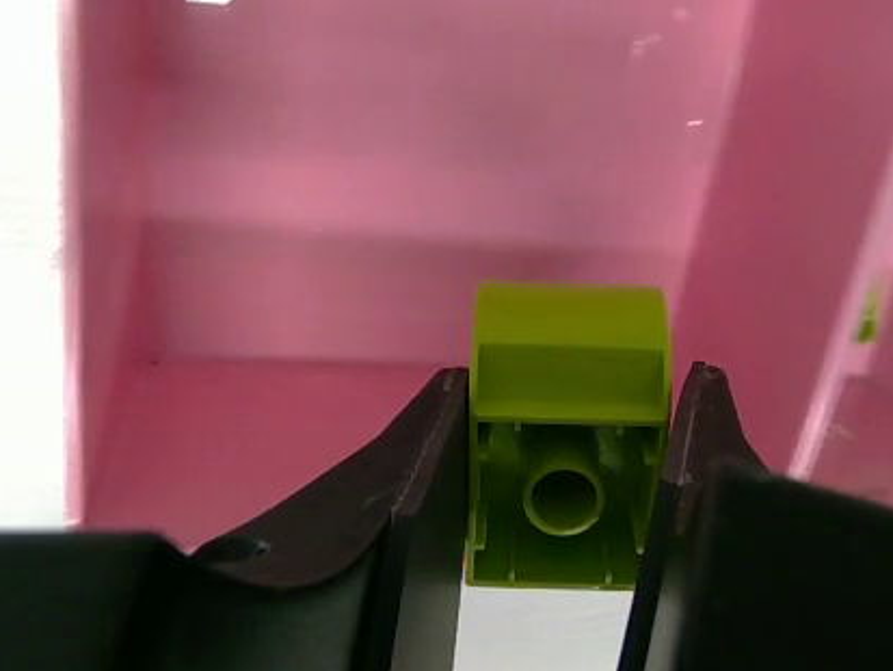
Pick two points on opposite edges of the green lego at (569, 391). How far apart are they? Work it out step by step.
Physical size: about 4.9 cm
Edge pixels: (564, 585), (573, 286)
Apparent size = sqrt((573 - 564)^2 + (585 - 286)^2) = 299 px
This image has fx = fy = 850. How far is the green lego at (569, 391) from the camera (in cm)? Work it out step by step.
Distance = focal length * physical size / apparent size = 850 * 4.9 / 299 = 13.9 cm
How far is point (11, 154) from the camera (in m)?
0.187
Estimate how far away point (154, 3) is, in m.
0.180
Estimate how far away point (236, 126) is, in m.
0.195
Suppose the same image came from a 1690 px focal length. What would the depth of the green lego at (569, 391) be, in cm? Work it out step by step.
Distance = focal length * physical size / apparent size = 1690 * 4.9 / 299 = 27.7 cm
